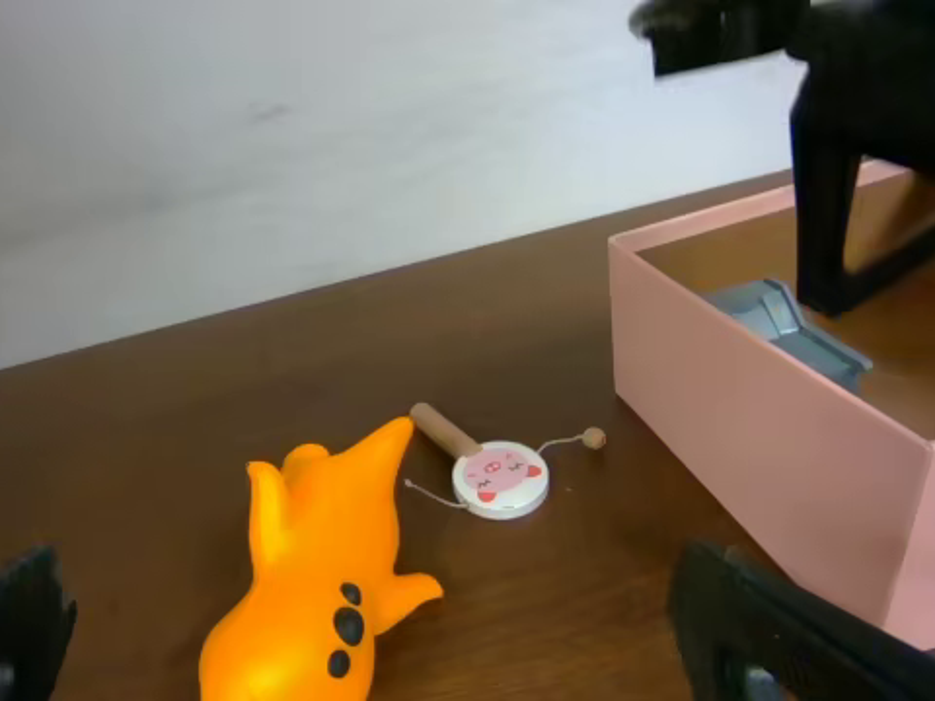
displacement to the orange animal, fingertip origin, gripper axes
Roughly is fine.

left 3 centimeters, down 11 centimeters, forward 8 centimeters

